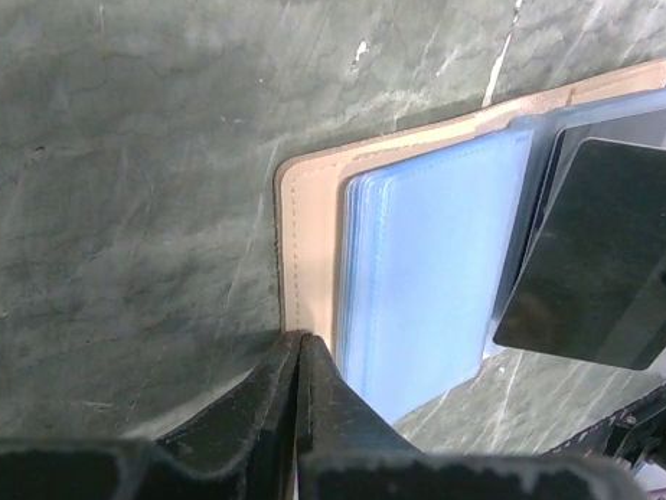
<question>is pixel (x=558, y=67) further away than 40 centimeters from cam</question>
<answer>No.</answer>
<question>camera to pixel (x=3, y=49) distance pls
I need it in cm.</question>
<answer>8.4 centimeters.</answer>
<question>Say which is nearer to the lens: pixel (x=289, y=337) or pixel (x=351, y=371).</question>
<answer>Pixel (x=289, y=337).</answer>
